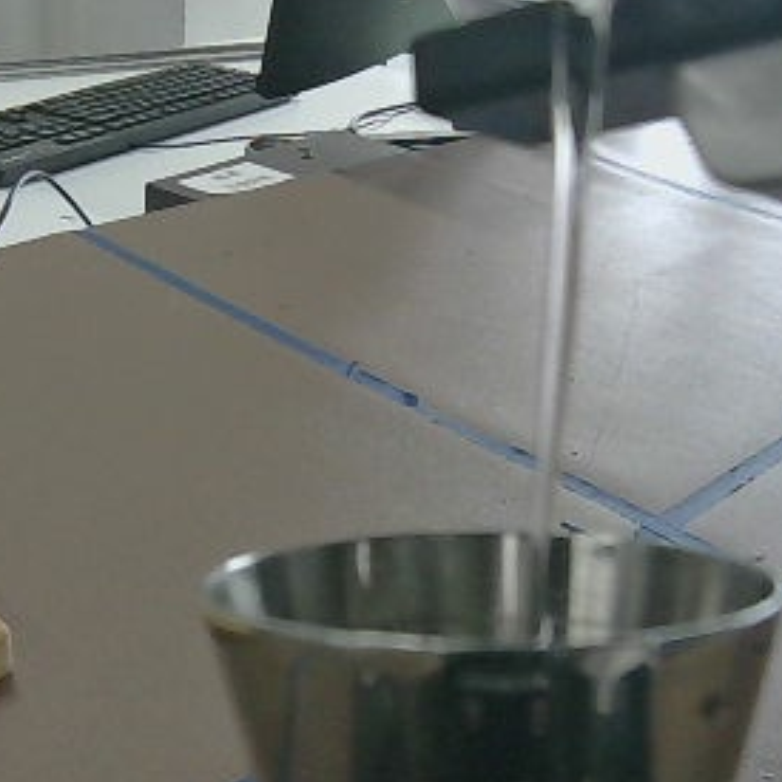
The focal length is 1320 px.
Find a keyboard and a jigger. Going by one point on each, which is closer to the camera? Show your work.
Keyboard: pixel (63, 132), depth ≈ 122.2 cm
Jigger: pixel (499, 780), depth ≈ 9.7 cm
Depths: 9.7 < 122.2
Closer: jigger
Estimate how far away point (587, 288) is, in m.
0.748
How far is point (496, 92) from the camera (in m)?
0.127
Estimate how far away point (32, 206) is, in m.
1.089
